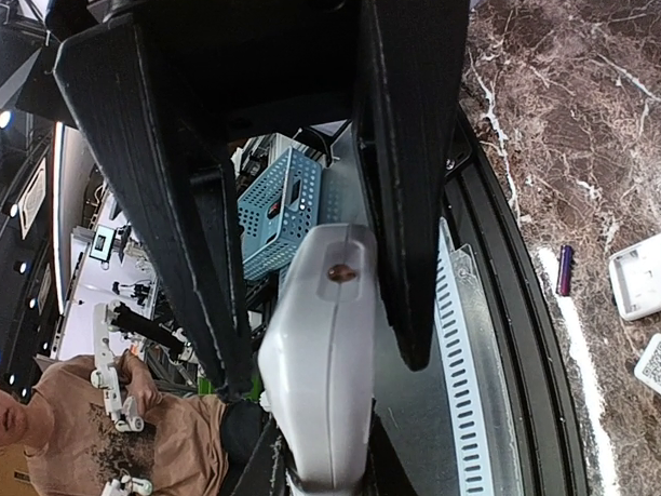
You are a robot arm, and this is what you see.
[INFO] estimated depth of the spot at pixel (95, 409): 29 inches.
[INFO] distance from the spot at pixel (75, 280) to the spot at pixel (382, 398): 136 inches.
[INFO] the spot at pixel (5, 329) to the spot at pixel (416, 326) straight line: 215 inches.
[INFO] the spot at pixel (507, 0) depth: 16 inches.
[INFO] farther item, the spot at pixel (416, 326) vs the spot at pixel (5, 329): The spot at pixel (5, 329).
